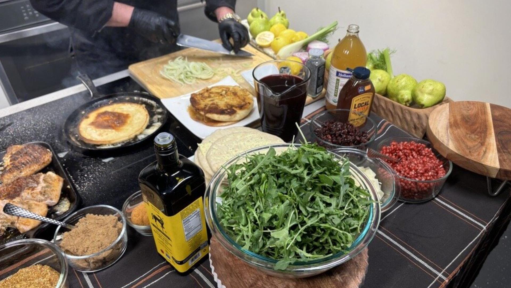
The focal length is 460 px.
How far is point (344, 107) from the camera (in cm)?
113.2
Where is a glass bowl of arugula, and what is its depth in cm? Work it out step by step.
Location: (292, 209)
Endpoints: (204, 203), (379, 215)
Apparent size = sqrt((379 - 204)^2 + (215 - 203)^2) = 175 px
Real size: about 28.9 cm
Distance from the camera = focal length * real size / apparent size = 460 * 28.9 / 175 = 76.0 cm
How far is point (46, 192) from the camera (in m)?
0.966
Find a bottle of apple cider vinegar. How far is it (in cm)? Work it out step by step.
Location: (343, 62)
Endpoints: (327, 108), (357, 25)
Apparent size = sqrt((357 - 327)^2 + (108 - 25)^2) = 88 px
Real size: about 22.2 cm
Distance from the camera = focal length * real size / apparent size = 460 * 22.2 / 88 = 116.0 cm
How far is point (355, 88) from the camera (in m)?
1.093
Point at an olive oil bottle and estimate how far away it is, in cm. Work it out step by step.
Location: (175, 205)
Endpoints: (162, 133), (186, 269)
Apparent size = sqrt((186 - 162)^2 + (269 - 133)^2) = 138 px
Real size: about 23.5 cm
Distance from the camera = focal length * real size / apparent size = 460 * 23.5 / 138 = 78.3 cm
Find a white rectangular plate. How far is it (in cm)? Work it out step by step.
Location: (199, 127)
Endpoints: (168, 111), (258, 112)
Apparent size = sqrt((258 - 168)^2 + (112 - 111)^2) = 90 px
Real size: about 23.8 cm
Distance from the camera = focal length * real size / apparent size = 460 * 23.8 / 90 = 121.6 cm
